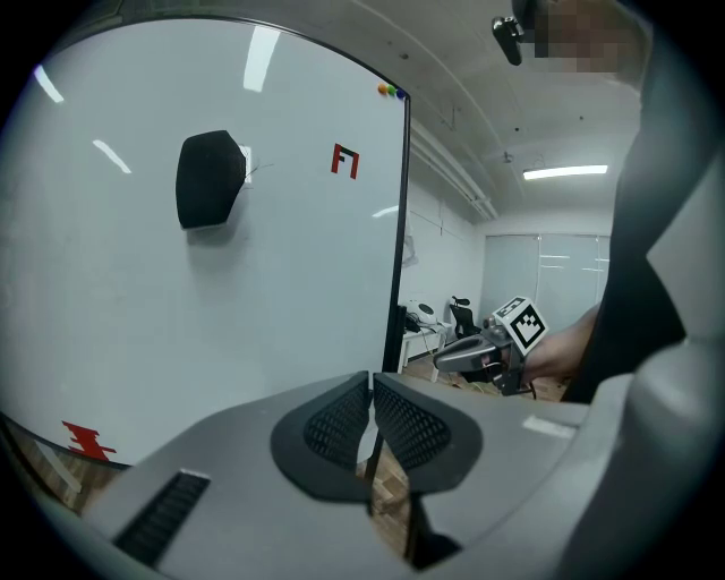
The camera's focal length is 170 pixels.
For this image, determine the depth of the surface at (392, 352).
352 mm
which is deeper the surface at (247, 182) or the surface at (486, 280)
the surface at (486, 280)
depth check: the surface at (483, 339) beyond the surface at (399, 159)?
no
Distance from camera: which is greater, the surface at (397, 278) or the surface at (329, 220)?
the surface at (397, 278)
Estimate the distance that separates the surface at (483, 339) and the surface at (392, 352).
183 mm
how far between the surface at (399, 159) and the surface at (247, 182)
306 mm
